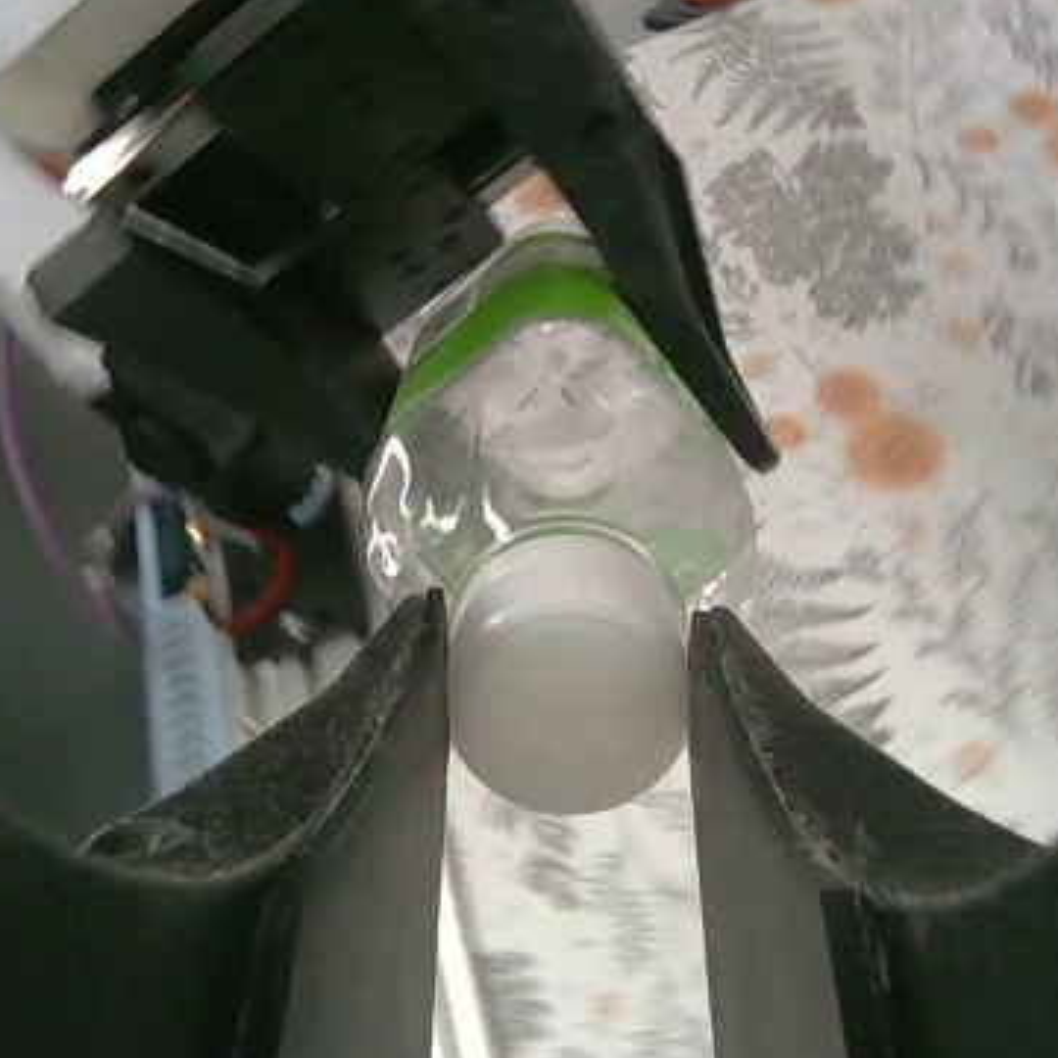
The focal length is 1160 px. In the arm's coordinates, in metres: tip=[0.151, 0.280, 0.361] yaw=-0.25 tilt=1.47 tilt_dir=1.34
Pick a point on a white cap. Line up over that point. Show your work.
White cap: at (568, 665)
Where the gripper would land: (577, 626)
Error right in the picture: about 0.006 m
Error up in the picture: about -0.018 m
Picture right, in the arm's axes = (cos(yaw), sin(yaw)) = (cos(-0.25), sin(-0.25)) = (0.969, -0.247)
Picture up, in the arm's axes = (-sin(yaw), cos(yaw)) = (0.247, 0.969)
Move = error right * picture right + error up * picture up = 0.006 * (0.969, -0.247) + (-0.018) * (0.247, 0.969) = (0.001, -0.019) m
Goal = tip + move = (0.151, 0.280) + (0.001, -0.019) = (0.152, 0.261) m
Length of the move = sqrt(0.001^2 + (-0.019)^2) = 0.019 m
Lined up before the move (within 0.02 m)? 0.019 < 0.02, so yes
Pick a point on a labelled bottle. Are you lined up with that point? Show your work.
Labelled bottle: at (556, 483)
Where the gripper would land: (577, 626)
Error right in the picture: about -0.007 m
Error up in the picture: about 0.030 m
Picture right, in the arm's axes = (cos(yaw), sin(yaw)) = (cos(-0.25), sin(-0.25)) = (0.969, -0.247)
Picture up, in the arm's axes = (-sin(yaw), cos(yaw)) = (0.247, 0.969)
Move = error right * picture right + error up * picture up = -0.007 * (0.969, -0.247) + 0.030 * (0.247, 0.969) = (0.001, 0.031) m
Goal = tip + move = (0.151, 0.280) + (0.001, 0.031) = (0.152, 0.311) m
Length of the move = sqrt(0.001^2 + 0.031^2) = 0.031 m
Lined up (within 0.02 m)? 0.031 >= 0.02, so no
